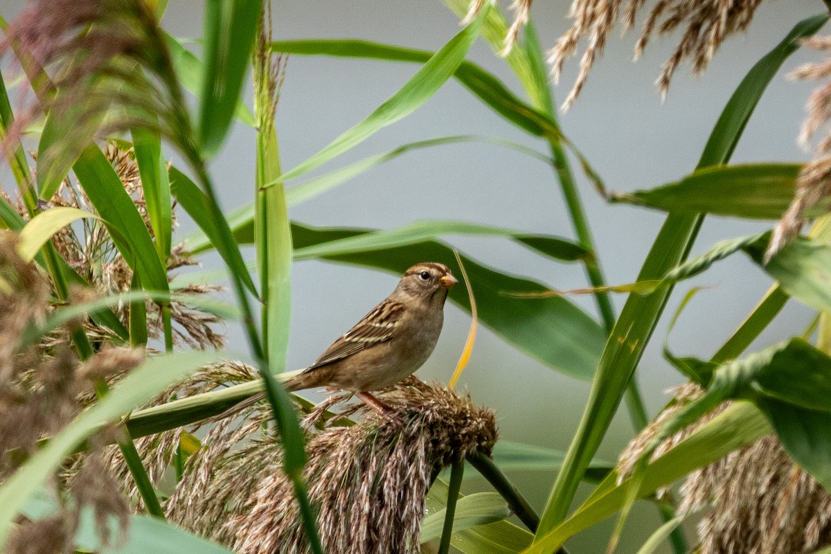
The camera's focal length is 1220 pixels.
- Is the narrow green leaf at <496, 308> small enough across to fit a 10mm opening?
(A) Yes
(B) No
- (B) No
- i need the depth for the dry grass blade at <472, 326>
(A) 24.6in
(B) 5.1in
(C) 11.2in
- (A) 24.6in
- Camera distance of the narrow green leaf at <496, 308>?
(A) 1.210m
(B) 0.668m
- (B) 0.668m
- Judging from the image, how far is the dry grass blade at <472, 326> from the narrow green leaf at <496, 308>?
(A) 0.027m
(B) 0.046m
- (B) 0.046m
